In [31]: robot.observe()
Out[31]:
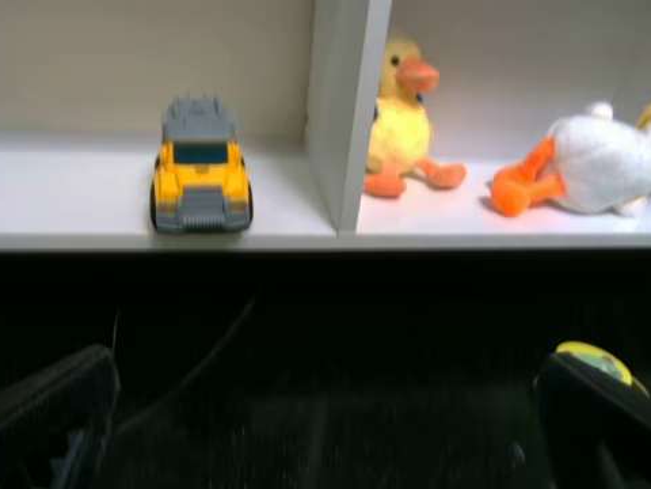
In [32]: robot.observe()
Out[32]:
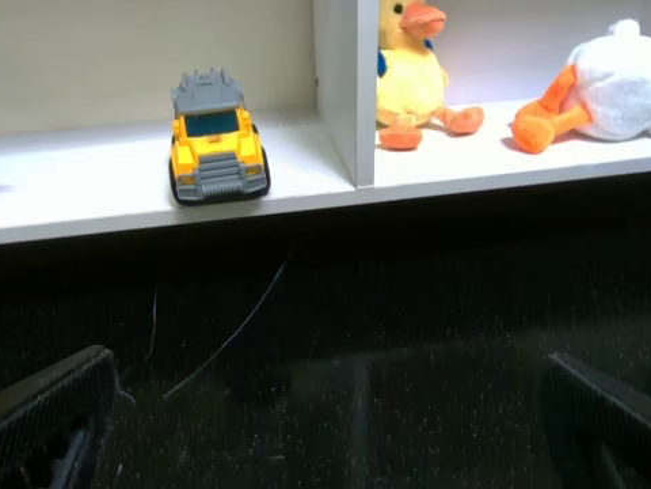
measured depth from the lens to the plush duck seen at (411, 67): 35.0 centimeters
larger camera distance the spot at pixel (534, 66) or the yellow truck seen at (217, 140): The spot at pixel (534, 66)
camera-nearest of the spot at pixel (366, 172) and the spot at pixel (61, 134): The spot at pixel (366, 172)
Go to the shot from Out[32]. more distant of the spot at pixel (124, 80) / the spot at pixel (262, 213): The spot at pixel (124, 80)
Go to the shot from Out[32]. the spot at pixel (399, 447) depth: 24.6 centimeters
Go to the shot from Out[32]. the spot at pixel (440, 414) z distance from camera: 26.4 centimeters
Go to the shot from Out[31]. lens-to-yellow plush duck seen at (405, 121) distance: 35.8 centimeters
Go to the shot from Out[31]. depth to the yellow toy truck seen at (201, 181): 25.7 centimeters
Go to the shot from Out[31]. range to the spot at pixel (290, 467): 25.3 centimeters
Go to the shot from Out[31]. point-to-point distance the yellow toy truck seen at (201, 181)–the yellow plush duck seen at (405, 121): 18.1 centimeters
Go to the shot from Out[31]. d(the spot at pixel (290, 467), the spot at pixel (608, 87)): 45.4 centimeters
